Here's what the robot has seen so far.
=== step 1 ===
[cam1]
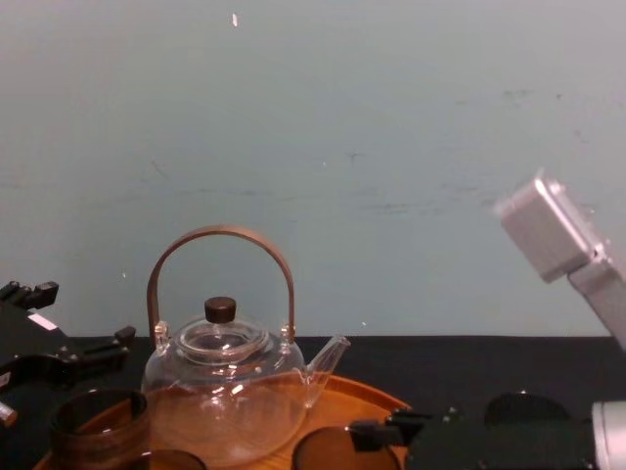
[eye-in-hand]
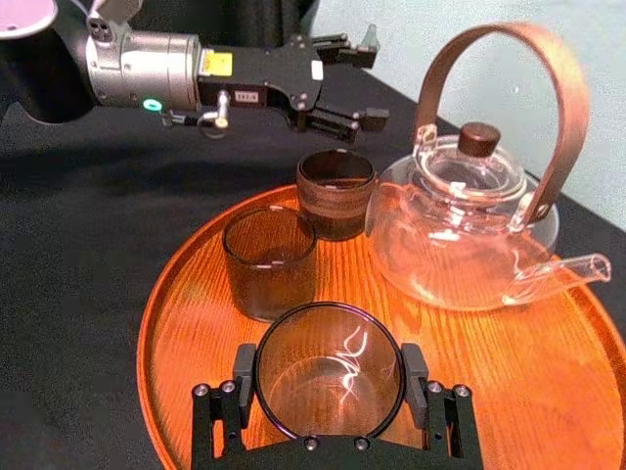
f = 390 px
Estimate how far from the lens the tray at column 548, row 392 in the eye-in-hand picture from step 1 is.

It's roughly 24.4 cm from the lens.

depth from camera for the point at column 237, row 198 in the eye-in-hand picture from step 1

About 41.0 cm from the camera.

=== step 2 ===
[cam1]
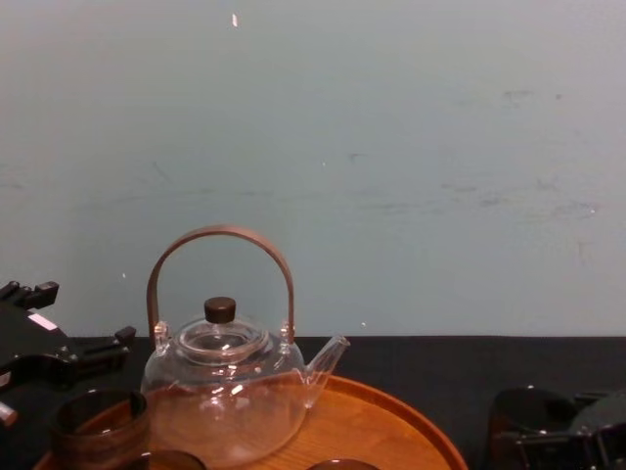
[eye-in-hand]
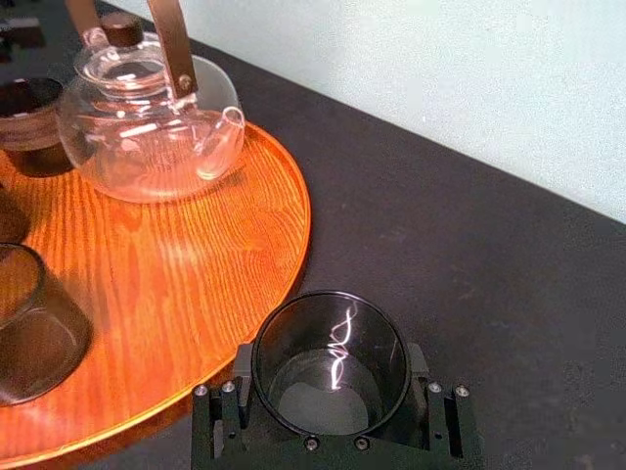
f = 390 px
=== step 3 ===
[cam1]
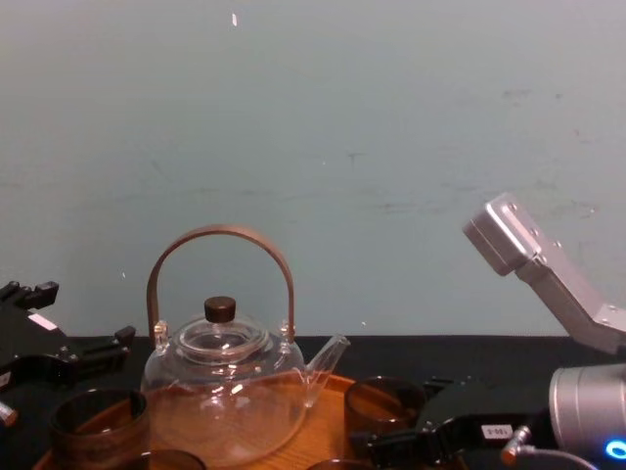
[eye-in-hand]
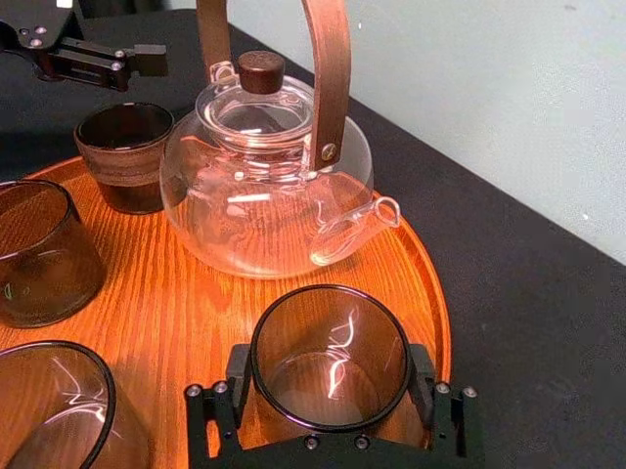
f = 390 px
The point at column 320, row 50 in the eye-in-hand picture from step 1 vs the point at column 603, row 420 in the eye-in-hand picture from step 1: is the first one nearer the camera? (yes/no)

No.

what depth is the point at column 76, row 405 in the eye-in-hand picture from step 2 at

20.4 cm or so.

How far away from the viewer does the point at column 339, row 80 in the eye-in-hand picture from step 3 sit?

17.3 cm, roughly.

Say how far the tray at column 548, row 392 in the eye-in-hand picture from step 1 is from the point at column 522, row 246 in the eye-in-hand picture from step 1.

They're about 9.5 cm apart.

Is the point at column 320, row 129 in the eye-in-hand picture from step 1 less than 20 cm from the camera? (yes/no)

No.

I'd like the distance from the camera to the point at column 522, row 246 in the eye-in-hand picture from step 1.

Estimated at 25.3 cm.

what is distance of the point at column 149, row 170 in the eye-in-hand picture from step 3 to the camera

About 27.0 cm.

